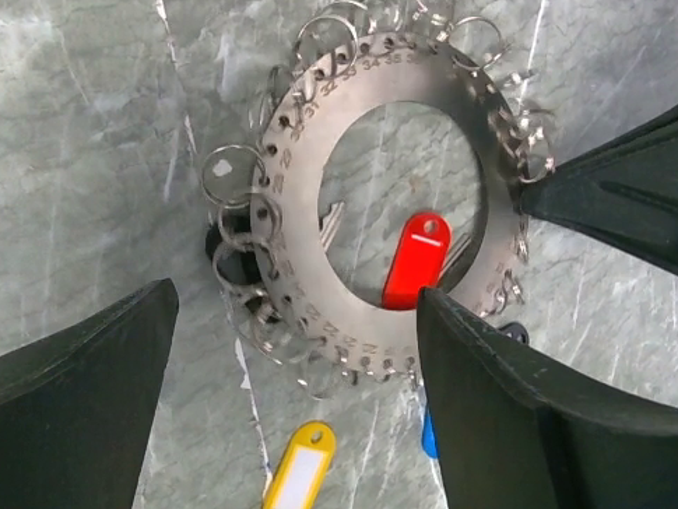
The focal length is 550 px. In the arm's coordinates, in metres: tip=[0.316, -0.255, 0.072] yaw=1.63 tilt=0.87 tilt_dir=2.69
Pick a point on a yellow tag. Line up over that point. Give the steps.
Yellow tag: pixel (304, 467)
Spot straight below the gripper: (220, 257)
Offset right in the picture ≈ 0.034 m
Offset up in the picture ≈ -0.094 m
Picture right, in the arm's axes = (cos(yaw), sin(yaw)) = (cos(1.63), sin(1.63)) = (-0.059, 0.998)
Picture up, in the arm's axes = (-sin(yaw), cos(yaw)) = (-0.998, -0.059)
Move = offset right × picture right + offset up × picture up = 0.034 × (-0.059, 0.998) + (-0.094) × (-0.998, -0.059) = (0.092, 0.039) m
Goal = tip + move = (0.316, -0.255) + (0.092, 0.039) = (0.408, -0.216) m
Length of the move = √(0.092² + 0.039²) = 0.100 m
Already lined up (within 0.02 m)? 0.100 ≥ 0.02, so no
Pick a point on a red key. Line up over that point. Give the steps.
Red key: pixel (424, 244)
Spot straight below the gripper: (220, 257)
Offset right in the picture ≈ 0.090 m
Offset up in the picture ≈ -0.001 m
Picture right, in the arm's axes = (cos(yaw), sin(yaw)) = (cos(1.63), sin(1.63)) = (-0.059, 0.998)
Picture up, in the arm's axes = (-sin(yaw), cos(yaw)) = (-0.998, -0.059)
Move = offset right × picture right + offset up × picture up = 0.090 × (-0.059, 0.998) + (-0.001) × (-0.998, -0.059) = (-0.004, 0.090) m
Goal = tip + move = (0.316, -0.255) + (-0.004, 0.090) = (0.312, -0.165) m
Length of the move = √((-0.004)² + 0.090²) = 0.090 m
Already lined up (within 0.02 m)? 0.090 ≥ 0.02, so no
